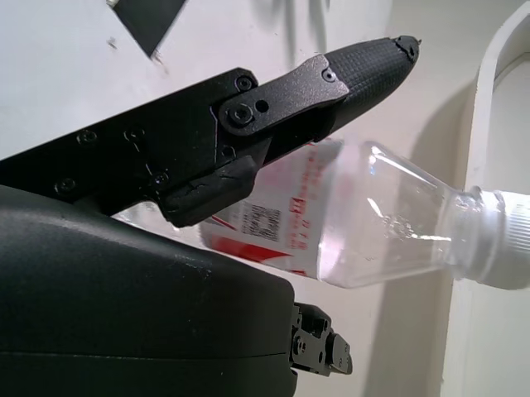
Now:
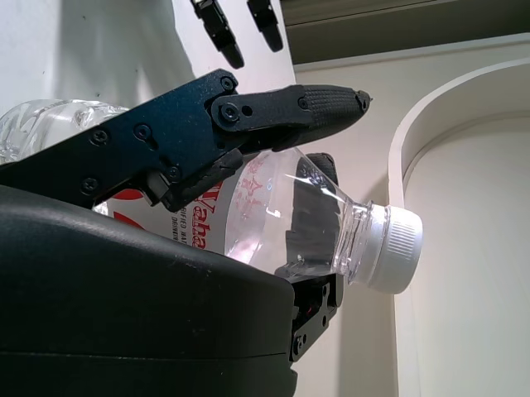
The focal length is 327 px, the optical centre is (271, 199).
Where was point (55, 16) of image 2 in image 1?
out of view
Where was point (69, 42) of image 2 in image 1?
out of view
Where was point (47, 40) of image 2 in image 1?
out of view
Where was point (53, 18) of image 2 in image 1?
out of view
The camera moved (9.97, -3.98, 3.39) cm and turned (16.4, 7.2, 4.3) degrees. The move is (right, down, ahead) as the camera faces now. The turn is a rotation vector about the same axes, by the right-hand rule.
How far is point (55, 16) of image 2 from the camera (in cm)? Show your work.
Same point in image 1: out of view, so can't triangulate
Depth by eye ≈ 24.2 cm
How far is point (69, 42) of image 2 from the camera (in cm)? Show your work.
Same point in image 1: out of view, so can't triangulate
Depth by eye ≈ 25.2 cm
